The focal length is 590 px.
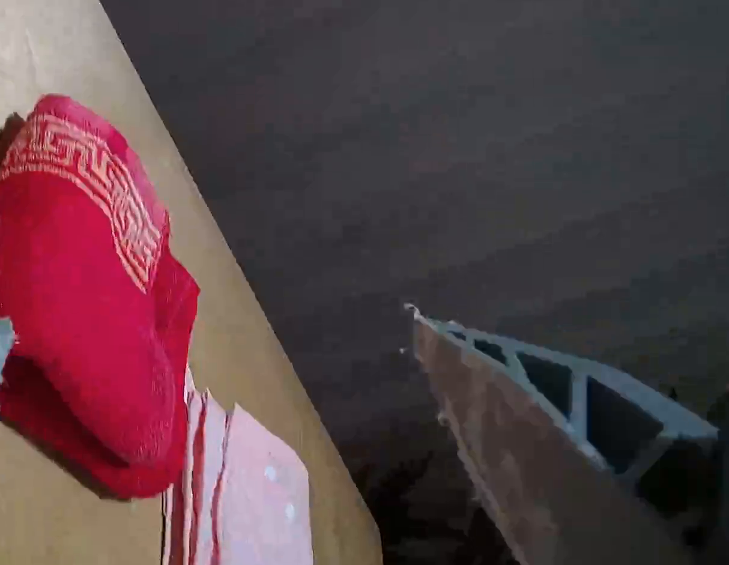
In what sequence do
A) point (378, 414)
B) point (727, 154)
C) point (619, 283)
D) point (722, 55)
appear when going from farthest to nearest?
point (378, 414), point (619, 283), point (727, 154), point (722, 55)

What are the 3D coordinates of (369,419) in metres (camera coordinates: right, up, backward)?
(0.018, -0.352, -1.575)

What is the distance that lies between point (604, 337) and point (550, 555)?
4.894 feet

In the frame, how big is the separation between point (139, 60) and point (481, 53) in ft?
2.126

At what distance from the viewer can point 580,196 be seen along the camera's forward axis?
125.4cm

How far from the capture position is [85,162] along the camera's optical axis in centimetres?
28.3

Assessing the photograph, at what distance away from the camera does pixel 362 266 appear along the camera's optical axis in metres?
1.312

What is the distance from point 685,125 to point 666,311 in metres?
0.456

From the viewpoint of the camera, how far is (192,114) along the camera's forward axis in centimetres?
108.8

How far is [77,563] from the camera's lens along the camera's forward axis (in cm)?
28.5

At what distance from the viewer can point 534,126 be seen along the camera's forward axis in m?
1.159

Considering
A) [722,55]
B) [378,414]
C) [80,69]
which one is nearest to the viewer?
[80,69]

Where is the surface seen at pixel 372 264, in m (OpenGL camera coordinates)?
(0.024, 0.033, -1.310)

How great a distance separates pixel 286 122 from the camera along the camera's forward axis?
1.115 m

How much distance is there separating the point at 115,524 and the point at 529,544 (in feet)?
0.998

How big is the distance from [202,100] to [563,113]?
2.290 ft

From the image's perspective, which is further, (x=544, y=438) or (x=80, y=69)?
(x=80, y=69)

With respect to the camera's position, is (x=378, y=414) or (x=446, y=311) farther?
(x=378, y=414)

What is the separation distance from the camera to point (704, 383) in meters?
1.604

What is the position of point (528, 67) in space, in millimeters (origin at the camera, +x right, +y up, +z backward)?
(316, 389, -1093)

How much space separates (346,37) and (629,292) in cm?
85.8

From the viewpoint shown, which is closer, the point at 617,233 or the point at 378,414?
the point at 617,233

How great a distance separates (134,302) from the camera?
321 millimetres
